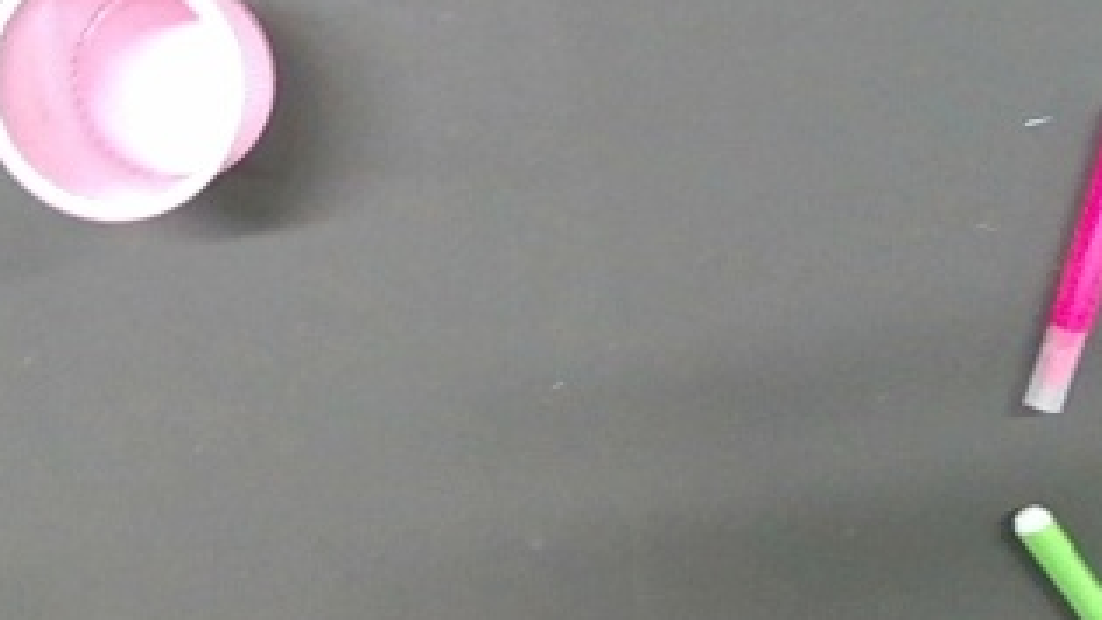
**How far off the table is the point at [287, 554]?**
0.0 centimeters

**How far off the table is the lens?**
56.1 centimeters

